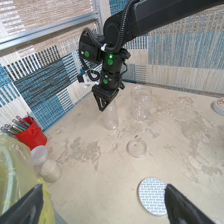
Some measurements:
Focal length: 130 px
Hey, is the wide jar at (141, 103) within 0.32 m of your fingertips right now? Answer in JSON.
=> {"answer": false}
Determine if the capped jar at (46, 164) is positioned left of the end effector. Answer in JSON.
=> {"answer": true}
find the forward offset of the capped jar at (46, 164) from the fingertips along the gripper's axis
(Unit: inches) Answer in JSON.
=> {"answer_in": 8.8}
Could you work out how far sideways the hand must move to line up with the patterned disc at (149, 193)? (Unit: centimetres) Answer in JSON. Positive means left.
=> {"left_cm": -11.8}
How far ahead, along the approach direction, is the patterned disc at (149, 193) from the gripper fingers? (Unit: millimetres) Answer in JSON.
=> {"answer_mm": 142}
